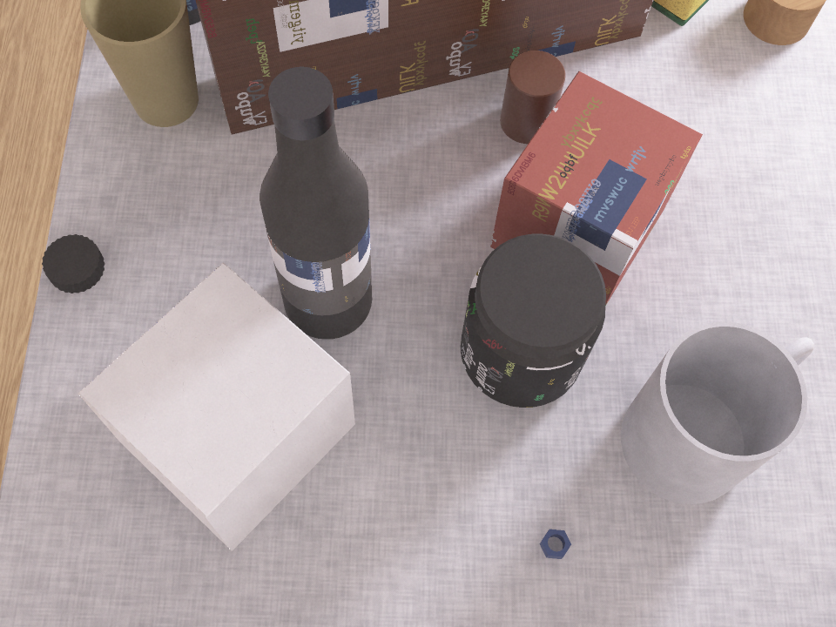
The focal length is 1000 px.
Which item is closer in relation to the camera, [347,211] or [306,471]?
[347,211]

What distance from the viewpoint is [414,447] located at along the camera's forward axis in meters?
0.637

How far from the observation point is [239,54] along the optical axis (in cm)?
65.1

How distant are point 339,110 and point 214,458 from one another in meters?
0.312

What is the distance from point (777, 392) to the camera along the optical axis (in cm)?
58.2

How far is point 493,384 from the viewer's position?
0.622m

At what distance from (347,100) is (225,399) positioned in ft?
0.923

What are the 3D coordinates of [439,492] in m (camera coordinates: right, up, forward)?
(0.013, -0.112, 0.625)

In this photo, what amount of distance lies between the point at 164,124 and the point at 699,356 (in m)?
0.409

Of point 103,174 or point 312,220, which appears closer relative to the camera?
point 312,220

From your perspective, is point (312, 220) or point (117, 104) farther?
point (117, 104)

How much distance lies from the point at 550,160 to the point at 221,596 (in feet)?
1.088

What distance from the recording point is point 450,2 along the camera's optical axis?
0.668 m

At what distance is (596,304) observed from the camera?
0.572 m

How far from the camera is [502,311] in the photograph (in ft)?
1.866

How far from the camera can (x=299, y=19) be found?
0.638 meters

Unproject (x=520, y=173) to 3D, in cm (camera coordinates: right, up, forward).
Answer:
(6.3, 8.6, 61.2)
